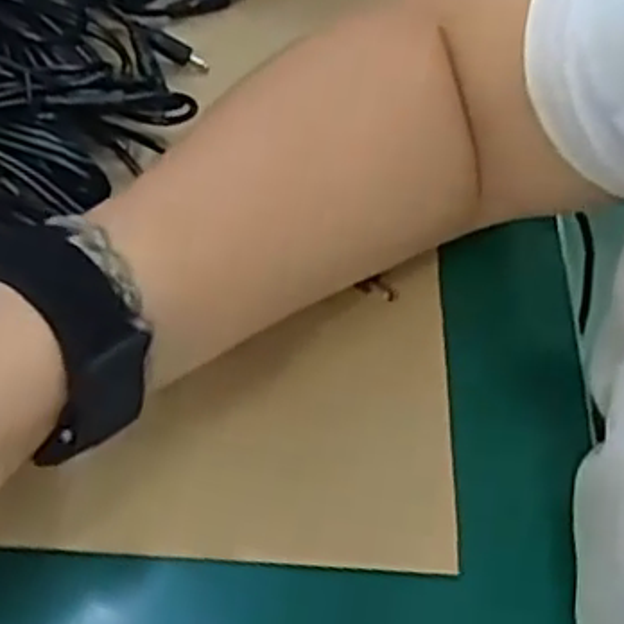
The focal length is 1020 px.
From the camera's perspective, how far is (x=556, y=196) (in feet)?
1.104

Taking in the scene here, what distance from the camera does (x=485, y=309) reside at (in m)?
0.367

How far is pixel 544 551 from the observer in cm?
38.2

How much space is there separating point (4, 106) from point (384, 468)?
18.7 cm

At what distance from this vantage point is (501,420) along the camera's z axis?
0.376m

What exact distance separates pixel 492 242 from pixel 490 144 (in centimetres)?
4.4

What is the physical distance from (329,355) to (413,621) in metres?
0.102

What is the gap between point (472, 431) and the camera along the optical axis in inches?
14.88

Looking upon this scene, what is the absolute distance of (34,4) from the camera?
15.21 inches

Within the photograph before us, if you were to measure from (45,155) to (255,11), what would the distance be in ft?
0.409

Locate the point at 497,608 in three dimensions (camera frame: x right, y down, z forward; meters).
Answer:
(0.065, 0.104, 0.383)

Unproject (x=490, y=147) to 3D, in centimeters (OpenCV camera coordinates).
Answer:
(5.7, -5.4, 33.3)

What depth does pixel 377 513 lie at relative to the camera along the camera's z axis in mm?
377

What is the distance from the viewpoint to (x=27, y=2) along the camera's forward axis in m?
0.386

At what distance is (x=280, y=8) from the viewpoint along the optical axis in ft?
1.416

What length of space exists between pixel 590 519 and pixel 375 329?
118 mm

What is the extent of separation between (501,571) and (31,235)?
8.59 inches

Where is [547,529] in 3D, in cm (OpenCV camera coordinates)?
(8.3, 7.6, 38.1)
